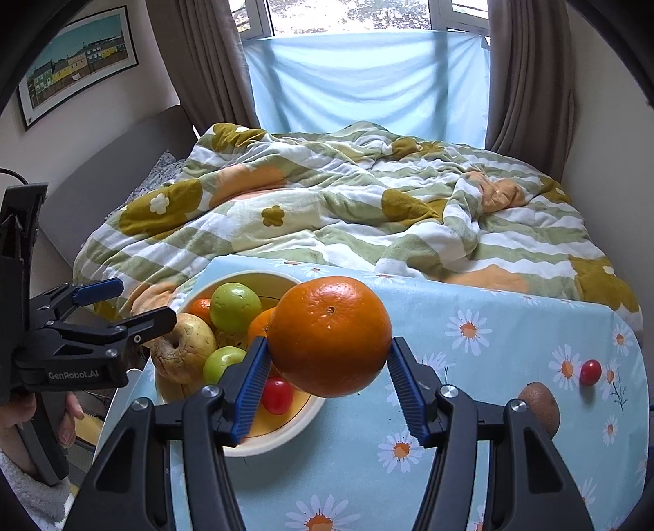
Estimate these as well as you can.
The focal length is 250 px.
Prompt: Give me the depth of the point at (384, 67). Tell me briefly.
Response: Estimated at 91.9 centimetres.

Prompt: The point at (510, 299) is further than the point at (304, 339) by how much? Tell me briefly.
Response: I'd say 15.4 centimetres.

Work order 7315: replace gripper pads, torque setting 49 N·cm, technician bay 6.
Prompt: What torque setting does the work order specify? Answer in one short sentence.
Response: The specified torque setting is 49 N·cm.

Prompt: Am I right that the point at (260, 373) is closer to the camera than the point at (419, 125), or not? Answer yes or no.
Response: yes

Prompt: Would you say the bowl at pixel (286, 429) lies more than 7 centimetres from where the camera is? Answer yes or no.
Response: yes

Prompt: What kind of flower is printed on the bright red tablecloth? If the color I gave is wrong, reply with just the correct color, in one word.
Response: Blue

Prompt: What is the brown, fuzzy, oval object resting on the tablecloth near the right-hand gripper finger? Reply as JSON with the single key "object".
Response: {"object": "kiwi"}

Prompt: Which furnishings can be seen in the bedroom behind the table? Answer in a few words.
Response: Bed, duvet, curtains, framed picture, window

